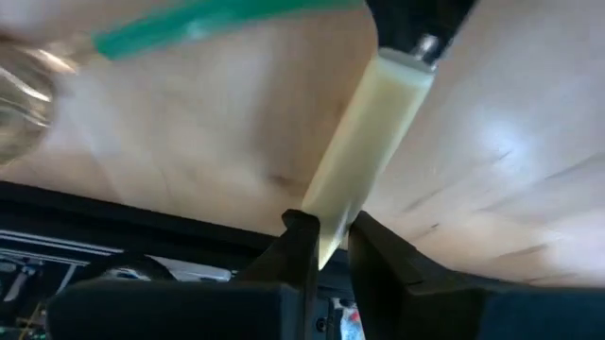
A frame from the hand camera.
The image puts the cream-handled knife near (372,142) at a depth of 8 cm.
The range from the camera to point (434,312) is 5 cm.
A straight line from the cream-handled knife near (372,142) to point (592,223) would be 12 cm long.
